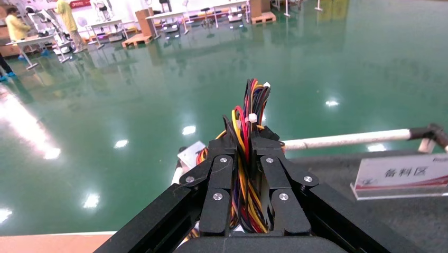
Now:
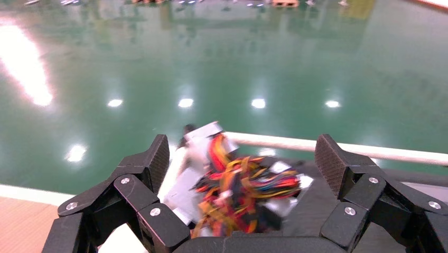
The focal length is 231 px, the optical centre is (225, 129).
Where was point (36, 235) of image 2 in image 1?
out of view
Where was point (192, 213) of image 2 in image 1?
hidden
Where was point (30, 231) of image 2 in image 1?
out of view
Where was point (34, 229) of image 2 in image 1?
out of view
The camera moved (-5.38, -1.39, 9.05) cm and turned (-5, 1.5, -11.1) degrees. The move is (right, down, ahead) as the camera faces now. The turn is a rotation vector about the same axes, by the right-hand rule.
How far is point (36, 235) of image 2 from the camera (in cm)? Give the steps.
Same point in image 1: out of view, so can't triangulate
Estimated depth ≈ 38.0 cm
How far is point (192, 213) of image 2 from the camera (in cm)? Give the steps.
Same point in image 1: hidden, so can't triangulate
Estimated depth ≈ 31.4 cm
